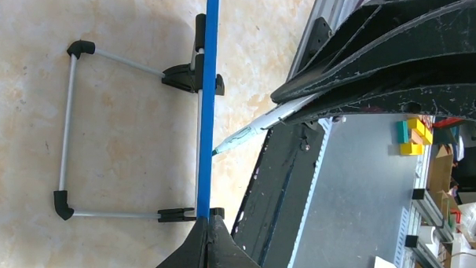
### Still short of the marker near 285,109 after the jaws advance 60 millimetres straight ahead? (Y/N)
Y

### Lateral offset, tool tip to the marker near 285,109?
right by 4.8 centimetres

